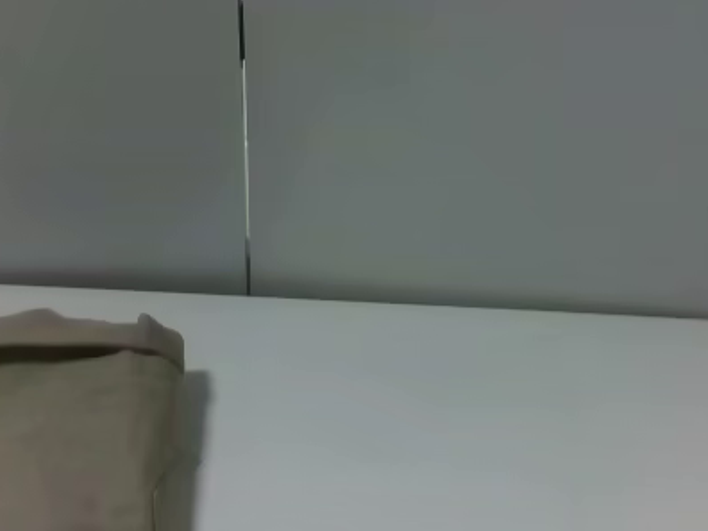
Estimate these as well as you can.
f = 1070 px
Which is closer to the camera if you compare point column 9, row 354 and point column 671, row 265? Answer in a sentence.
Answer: Comparing point column 9, row 354 and point column 671, row 265, the smaller distance from the camera belongs to point column 9, row 354.
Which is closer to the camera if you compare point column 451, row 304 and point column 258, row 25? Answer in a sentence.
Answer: Comparing point column 451, row 304 and point column 258, row 25, the smaller distance from the camera belongs to point column 258, row 25.
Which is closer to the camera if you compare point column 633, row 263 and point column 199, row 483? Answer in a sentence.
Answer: Comparing point column 633, row 263 and point column 199, row 483, the smaller distance from the camera belongs to point column 199, row 483.
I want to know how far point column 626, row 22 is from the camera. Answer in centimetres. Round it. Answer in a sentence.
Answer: Looking through the camera, point column 626, row 22 is about 64 cm away.
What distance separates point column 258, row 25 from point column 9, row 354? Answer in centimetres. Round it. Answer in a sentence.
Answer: The Euclidean distance from point column 258, row 25 to point column 9, row 354 measures 25 cm.
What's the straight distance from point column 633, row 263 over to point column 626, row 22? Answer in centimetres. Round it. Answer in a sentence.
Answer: The Euclidean distance from point column 633, row 263 to point column 626, row 22 measures 19 cm.
